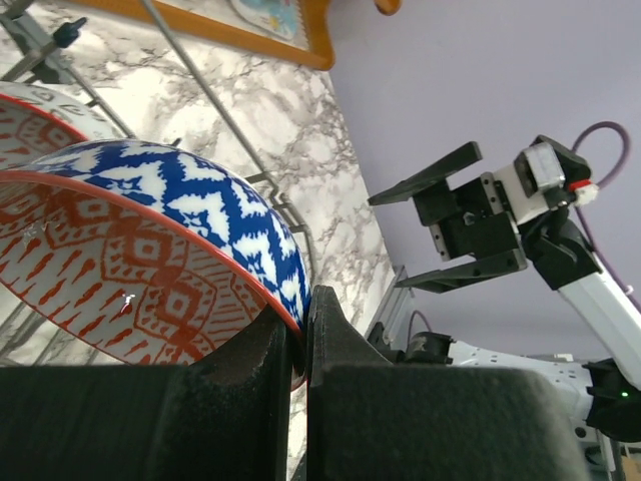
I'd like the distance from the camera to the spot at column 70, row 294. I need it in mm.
158 millimeters

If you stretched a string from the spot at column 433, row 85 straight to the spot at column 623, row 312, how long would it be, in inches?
19.2 inches

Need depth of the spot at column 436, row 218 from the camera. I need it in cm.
45.0 centimeters

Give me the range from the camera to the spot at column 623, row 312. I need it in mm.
464 millimeters

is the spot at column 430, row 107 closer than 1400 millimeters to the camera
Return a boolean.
true

